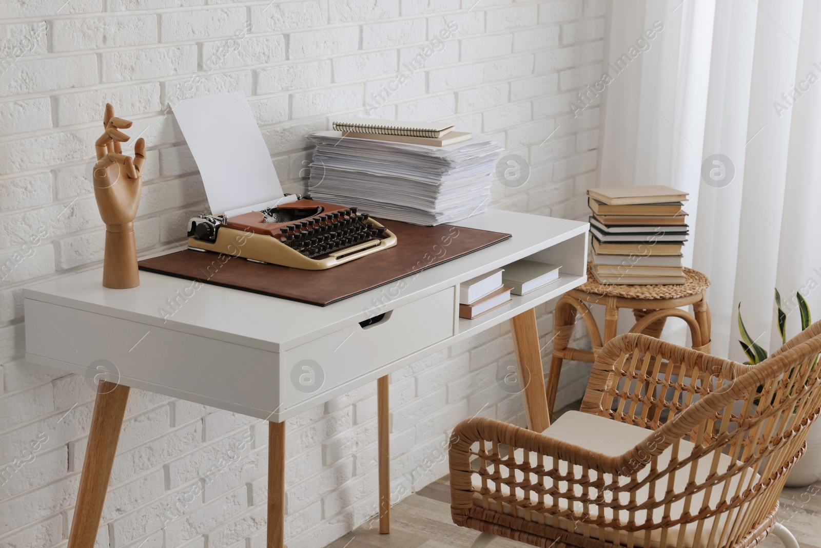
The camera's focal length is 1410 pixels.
In actual size, the bigger of the wooden hand stand @ column 118, row 200 and the spiral notebook @ column 394, row 127 is the wooden hand stand.
Measured from the camera, the farther of the spiral notebook @ column 394, row 127 and the wooden hand stand @ column 118, row 200 is the spiral notebook.
